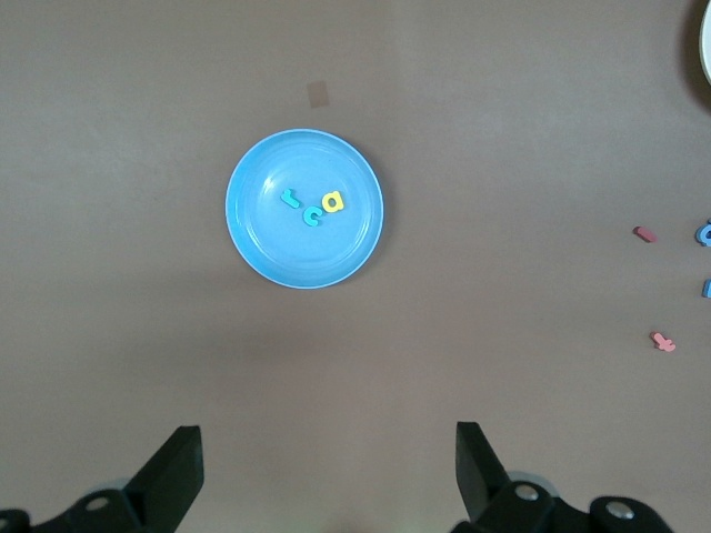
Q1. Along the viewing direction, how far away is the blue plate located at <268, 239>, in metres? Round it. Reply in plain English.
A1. Relative to the camera, the blue plate located at <268, 239> sits at a depth of 0.56 metres.

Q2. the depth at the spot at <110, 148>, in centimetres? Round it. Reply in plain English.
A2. The distance between the lens and the spot at <110, 148> is 56 centimetres.

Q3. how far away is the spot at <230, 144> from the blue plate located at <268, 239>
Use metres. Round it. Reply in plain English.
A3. The blue plate located at <268, 239> and the spot at <230, 144> are 0.13 metres apart.

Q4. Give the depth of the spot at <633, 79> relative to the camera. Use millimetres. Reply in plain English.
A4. The camera sees the spot at <633, 79> at a depth of 508 millimetres.

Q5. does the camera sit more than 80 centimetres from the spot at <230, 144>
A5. No.

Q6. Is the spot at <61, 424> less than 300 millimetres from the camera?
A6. No.

